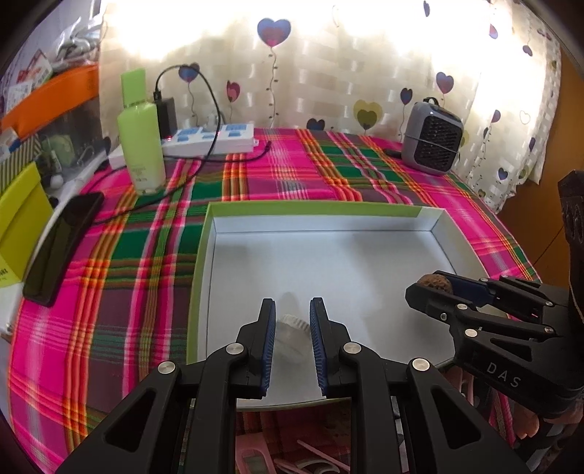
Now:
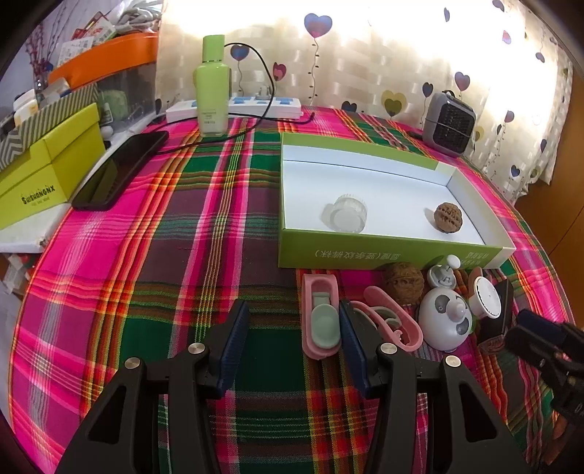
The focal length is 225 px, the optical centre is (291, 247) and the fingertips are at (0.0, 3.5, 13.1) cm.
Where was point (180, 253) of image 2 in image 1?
[114, 381]
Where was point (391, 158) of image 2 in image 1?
[358, 214]
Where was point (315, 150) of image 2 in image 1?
[255, 220]
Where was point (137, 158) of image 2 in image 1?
[72, 234]
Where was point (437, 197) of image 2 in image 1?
[417, 255]
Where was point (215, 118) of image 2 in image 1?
[147, 174]
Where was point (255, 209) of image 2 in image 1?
[180, 323]
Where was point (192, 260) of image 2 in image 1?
[125, 391]
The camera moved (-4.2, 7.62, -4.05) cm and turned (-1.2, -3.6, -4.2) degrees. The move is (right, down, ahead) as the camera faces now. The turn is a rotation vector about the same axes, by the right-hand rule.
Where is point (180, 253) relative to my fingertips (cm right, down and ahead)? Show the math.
Same point in image 1: (114, 381)
Lens distortion: too large to triangulate
Estimated depth ≈ 14.7 cm
Right of the camera ≈ -8.0 cm
Down from the camera ≈ 0.4 cm
From the fingertips = (right, down, depth) − fingertips = (-8.0, 0.4, 14.7) − (0.0, 3.5, 13.1) = (-8.0, -3.1, 1.6) cm
Between the fingers? no
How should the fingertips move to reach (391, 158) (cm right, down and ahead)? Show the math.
Same point in image 1: (358, 214)
Lens distortion: too large to triangulate
Estimated depth ≈ 23.2 cm
Right of the camera ≈ 11.7 cm
Down from the camera ≈ -10.6 cm
From the fingertips = (right, down, depth) − fingertips = (11.7, -10.6, 23.2) − (0.0, 3.5, 13.1) = (11.7, -14.1, 10.1) cm
Between the fingers? no
